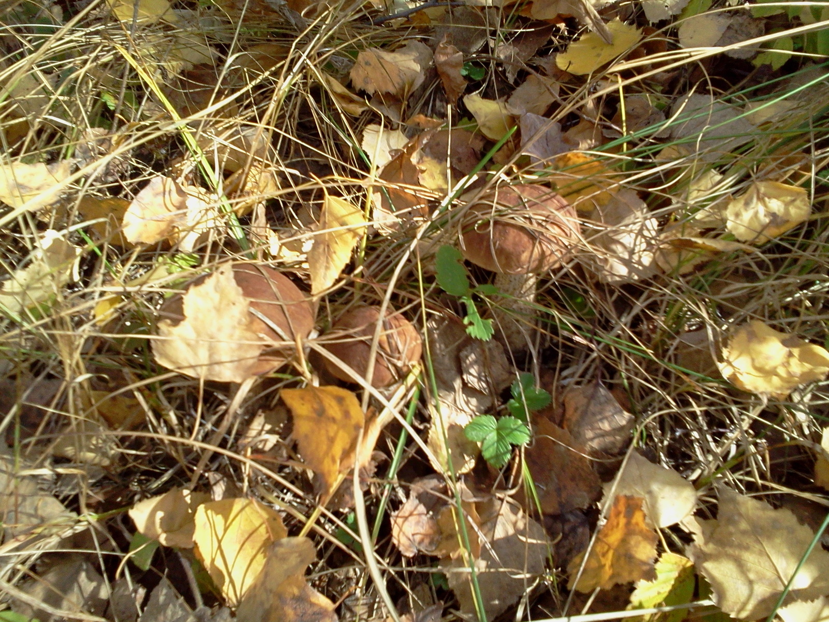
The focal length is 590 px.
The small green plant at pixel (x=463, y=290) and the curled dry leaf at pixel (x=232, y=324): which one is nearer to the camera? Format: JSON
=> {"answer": "curled dry leaf"}
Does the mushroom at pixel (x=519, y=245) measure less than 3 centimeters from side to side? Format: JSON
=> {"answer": false}
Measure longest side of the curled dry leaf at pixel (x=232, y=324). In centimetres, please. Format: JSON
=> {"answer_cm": 6.7}
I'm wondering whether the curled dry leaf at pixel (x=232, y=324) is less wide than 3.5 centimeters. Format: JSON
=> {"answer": false}
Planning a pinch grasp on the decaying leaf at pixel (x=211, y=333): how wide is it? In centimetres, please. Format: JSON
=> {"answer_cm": 4.8}
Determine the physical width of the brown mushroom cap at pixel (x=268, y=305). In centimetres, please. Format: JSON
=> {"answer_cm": 6.3}
